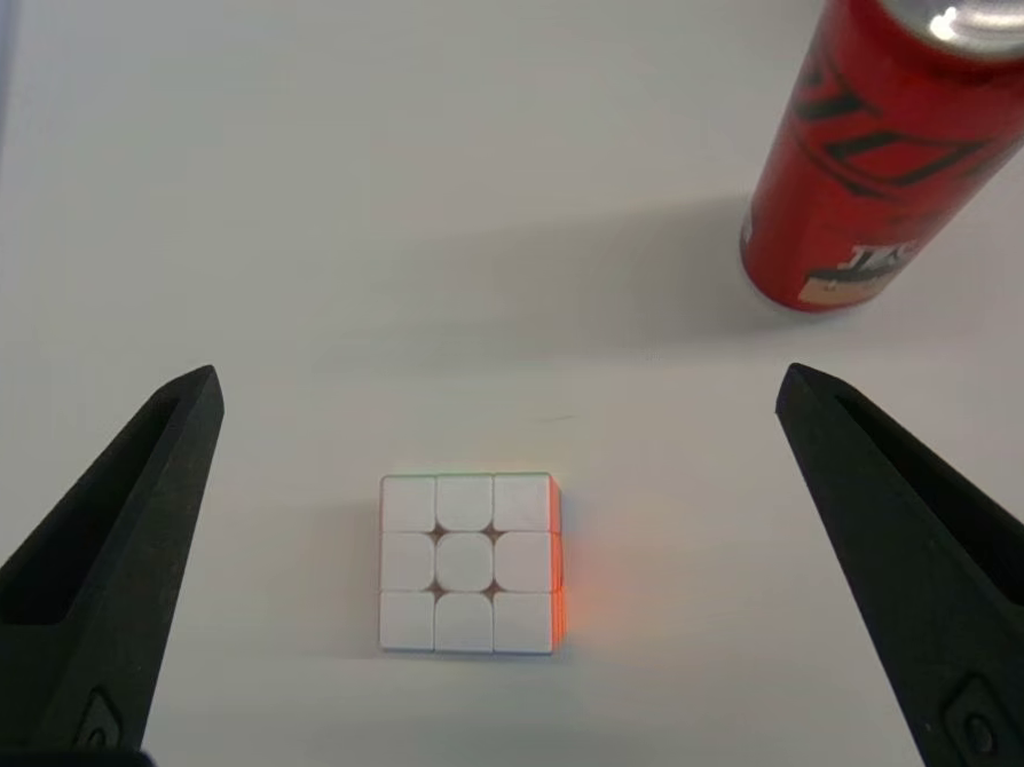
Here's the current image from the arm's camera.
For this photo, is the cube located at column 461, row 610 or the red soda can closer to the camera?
The red soda can.
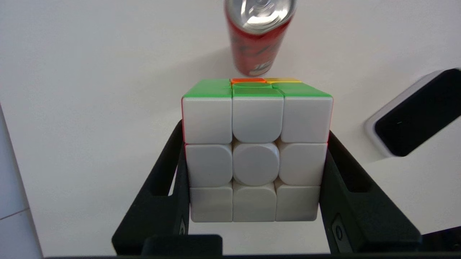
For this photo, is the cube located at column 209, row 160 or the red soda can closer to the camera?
The cube.
